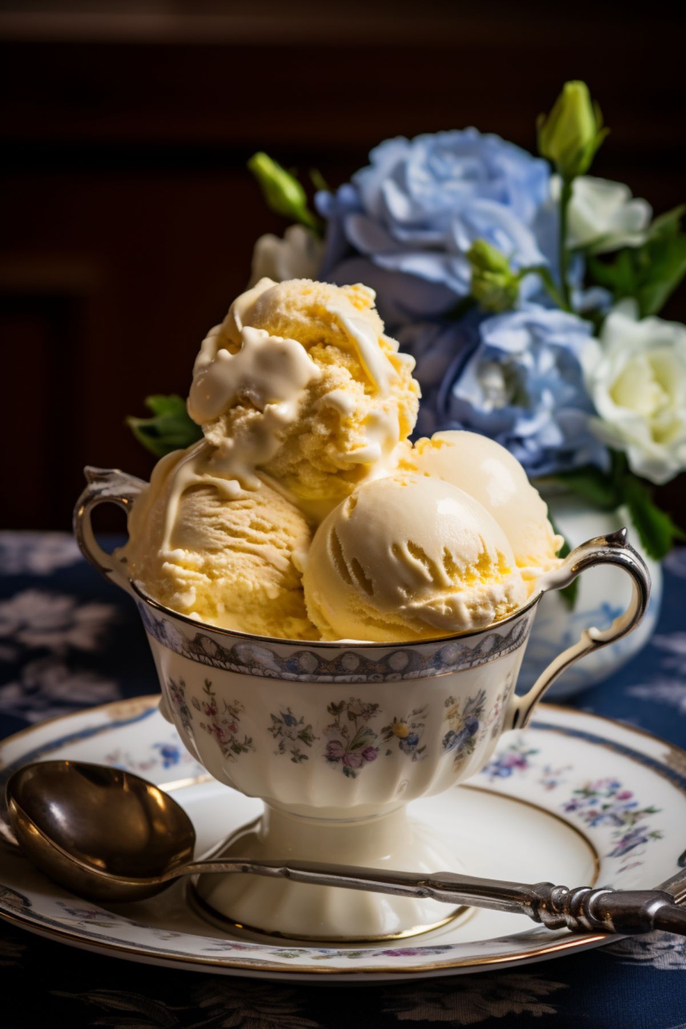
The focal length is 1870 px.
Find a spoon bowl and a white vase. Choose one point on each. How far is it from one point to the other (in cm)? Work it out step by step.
Spoon bowl: at (99, 828), depth ≈ 44.9 cm
White vase: at (588, 605), depth ≈ 55.1 cm
Difference in the image plane ≈ 14.0 cm
Depth difference = 55.1 - 44.9 = 10.2 cm
Distance = √(difference in the image plane² + depth difference²) = √(14.0² + 10.2²) = 17.3 cm
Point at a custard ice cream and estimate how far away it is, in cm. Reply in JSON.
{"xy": [329, 489], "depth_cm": 43.6}
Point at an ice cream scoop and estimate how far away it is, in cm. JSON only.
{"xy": [304, 390], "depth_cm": 43.3}
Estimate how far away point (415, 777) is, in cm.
43.0
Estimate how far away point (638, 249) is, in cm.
60.2
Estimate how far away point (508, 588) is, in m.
0.416
